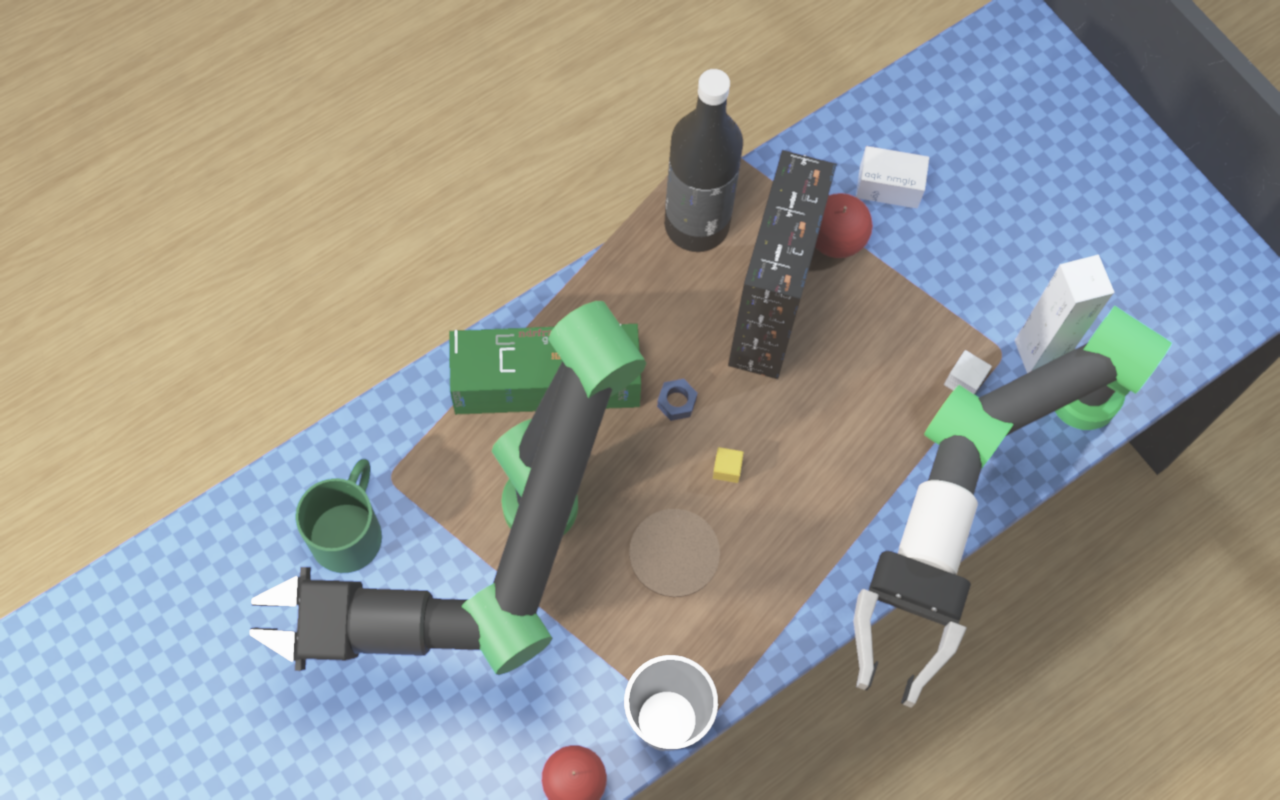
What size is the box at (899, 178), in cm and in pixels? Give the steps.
Actual size ≈ 7.5 cm
Opposite edges: (860, 171), (925, 183)
Size in the image = √((925 − 860)² + (183 − 171)²) = 66 px
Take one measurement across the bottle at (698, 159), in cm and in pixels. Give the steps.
Actual size ≈ 7.5 cm
Opposite edges: (669, 157), (740, 163)
Size in the image = √((740 − 669)² + (163 − 157)²) = 71 px
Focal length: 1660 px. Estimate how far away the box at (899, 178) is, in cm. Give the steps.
Distance = focal length × actual size / size in the image = 1660 × 7.5 / 66 = 188.6 cm
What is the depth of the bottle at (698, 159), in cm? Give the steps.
Distance = focal length × actual size / size in the image = 1660 × 7.5 / 71 = 175.4 cm
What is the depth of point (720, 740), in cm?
230.2
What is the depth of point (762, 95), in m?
2.670
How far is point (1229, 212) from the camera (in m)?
1.927
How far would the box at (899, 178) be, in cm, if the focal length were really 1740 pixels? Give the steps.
Distance = focal length × actual size / size in the image = 1740 × 7.5 / 66 = 197.7 cm
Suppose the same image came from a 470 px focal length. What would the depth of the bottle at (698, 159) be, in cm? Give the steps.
Distance = focal length × actual size / size in the image = 470 × 7.5 / 71 = 49.6 cm
